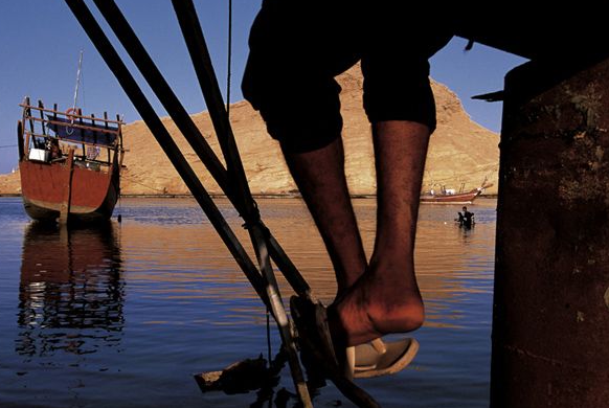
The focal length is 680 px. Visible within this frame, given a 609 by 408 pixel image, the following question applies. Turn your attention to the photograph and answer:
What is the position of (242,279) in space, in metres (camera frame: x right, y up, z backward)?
(-0.83, -1.01, -9.06)

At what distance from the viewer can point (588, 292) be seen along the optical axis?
1.56 meters

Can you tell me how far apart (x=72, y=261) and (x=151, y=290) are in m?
4.49

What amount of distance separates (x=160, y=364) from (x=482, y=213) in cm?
4611

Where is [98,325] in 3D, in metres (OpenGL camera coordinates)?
(-1.62, -0.96, -5.35)

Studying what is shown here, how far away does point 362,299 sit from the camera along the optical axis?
166cm

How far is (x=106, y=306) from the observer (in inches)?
255

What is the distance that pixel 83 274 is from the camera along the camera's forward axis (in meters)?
9.65

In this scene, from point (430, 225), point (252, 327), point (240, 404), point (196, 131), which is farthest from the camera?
point (430, 225)

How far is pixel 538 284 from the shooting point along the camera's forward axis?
1.62 m

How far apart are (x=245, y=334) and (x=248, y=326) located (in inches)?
12.8

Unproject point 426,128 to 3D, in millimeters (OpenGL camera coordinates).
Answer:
(304, 189, -1692)

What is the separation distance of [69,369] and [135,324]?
1610 mm

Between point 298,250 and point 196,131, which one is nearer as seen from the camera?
point 196,131

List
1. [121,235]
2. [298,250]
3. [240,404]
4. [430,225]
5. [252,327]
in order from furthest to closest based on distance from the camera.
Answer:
[430,225]
[121,235]
[298,250]
[252,327]
[240,404]

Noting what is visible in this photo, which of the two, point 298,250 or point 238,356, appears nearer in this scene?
point 238,356

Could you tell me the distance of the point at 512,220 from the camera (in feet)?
5.56

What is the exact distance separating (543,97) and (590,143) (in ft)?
0.56

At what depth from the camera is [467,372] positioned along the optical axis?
3.78m

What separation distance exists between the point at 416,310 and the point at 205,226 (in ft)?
86.1

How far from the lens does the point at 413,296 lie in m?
1.63

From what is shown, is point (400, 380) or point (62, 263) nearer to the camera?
point (400, 380)

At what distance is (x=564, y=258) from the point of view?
1.59 meters
